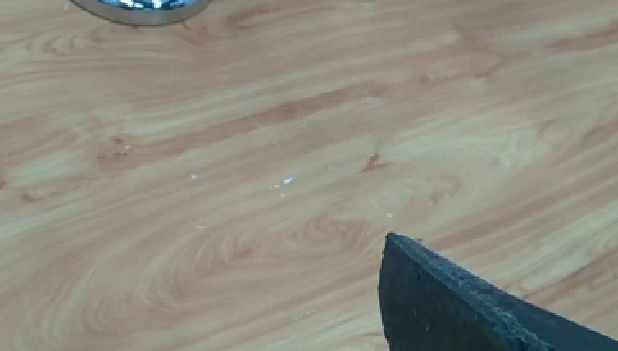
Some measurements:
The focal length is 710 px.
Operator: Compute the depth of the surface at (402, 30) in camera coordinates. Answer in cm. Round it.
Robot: 65
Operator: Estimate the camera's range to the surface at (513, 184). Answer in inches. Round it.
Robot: 24
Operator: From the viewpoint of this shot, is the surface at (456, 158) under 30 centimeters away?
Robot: no
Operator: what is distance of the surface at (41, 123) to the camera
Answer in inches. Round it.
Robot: 19
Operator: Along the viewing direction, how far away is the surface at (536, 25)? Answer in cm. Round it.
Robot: 72
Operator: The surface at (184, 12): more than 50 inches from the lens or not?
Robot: no
